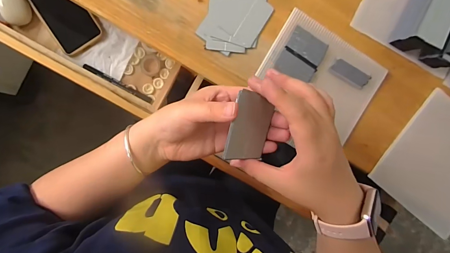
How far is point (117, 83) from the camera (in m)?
0.516
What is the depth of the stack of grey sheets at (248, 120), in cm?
26.7
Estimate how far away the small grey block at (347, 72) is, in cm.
38.5
